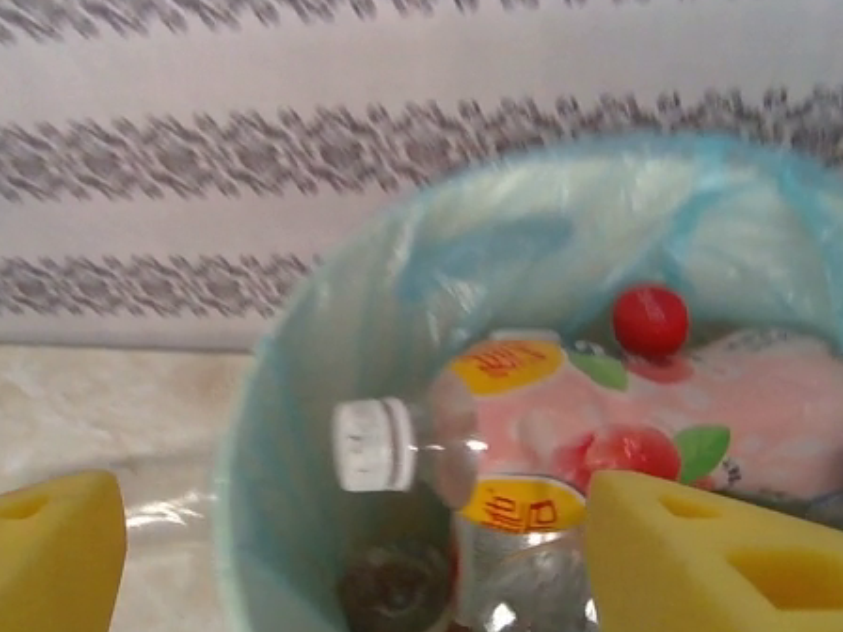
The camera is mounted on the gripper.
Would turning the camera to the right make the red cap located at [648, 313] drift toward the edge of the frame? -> no
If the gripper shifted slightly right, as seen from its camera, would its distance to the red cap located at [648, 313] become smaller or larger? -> smaller
